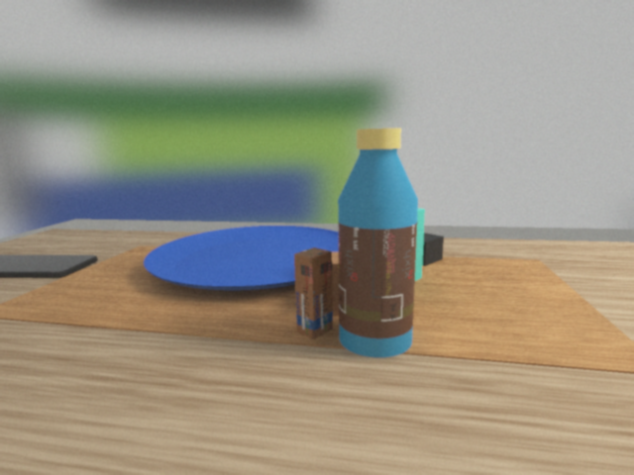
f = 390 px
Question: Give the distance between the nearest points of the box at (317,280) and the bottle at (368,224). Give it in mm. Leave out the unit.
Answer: 8

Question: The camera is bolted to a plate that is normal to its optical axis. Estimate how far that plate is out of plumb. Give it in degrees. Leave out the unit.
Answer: 14

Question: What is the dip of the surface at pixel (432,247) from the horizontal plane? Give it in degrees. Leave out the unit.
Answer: 90

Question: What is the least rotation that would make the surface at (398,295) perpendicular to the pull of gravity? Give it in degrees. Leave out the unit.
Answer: 90

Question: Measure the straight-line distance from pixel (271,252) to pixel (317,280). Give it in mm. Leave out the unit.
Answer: 238

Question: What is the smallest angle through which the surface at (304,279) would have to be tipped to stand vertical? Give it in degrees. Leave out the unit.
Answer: 0

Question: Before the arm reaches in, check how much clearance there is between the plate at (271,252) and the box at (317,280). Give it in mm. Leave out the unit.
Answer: 55

